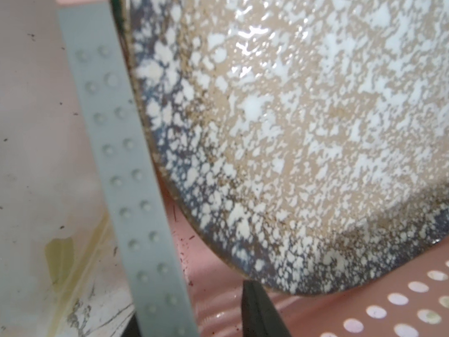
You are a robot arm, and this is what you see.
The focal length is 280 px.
> Give me the in-plane correction for aiming the gripper at the speckled plate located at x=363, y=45.
A) right 2.5 inches, then up 2.7 inches B) right 2.5 inches, then down 2.7 inches C) left 2.5 inches, then up 2.7 inches D) left 2.5 inches, then down 2.7 inches
A
> How far forward along the gripper's pointing direction does the speckled plate sit relative to the gripper's fingertips?
A) 9.7 inches B) 2.1 inches C) 3.4 inches D) 5.8 inches
B
